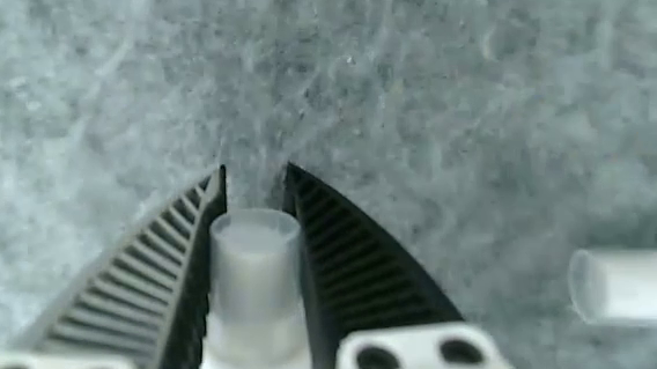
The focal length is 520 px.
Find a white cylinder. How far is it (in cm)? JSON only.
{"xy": [611, 287], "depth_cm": 12.0}
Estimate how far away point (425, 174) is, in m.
0.127
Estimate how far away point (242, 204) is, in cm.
13.0
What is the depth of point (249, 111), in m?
0.125
